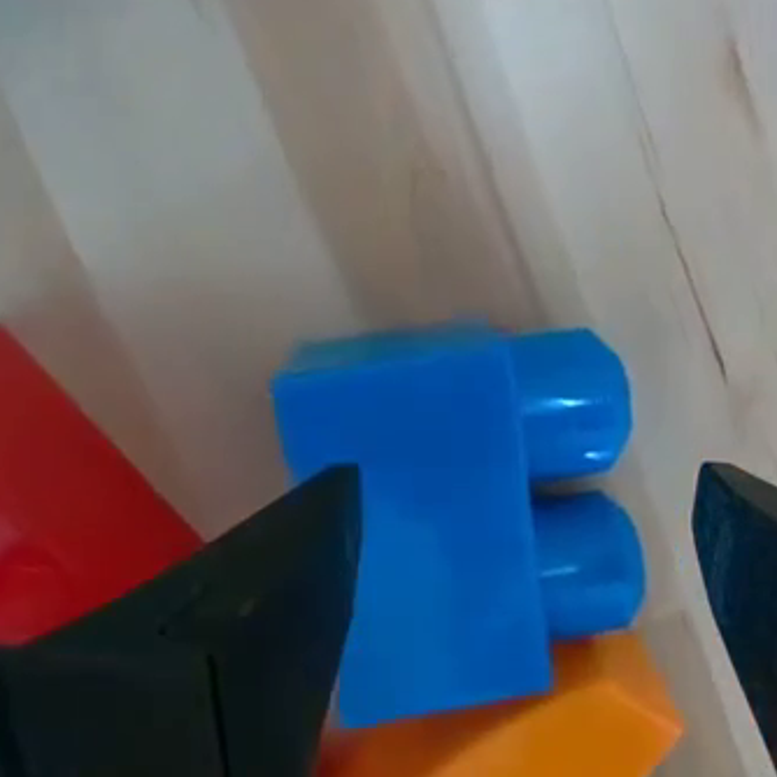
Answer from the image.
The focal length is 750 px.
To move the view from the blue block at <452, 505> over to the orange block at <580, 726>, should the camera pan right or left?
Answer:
right
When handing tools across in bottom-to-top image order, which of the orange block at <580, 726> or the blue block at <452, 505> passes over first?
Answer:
the orange block
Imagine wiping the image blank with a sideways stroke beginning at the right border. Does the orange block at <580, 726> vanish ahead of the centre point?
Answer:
yes
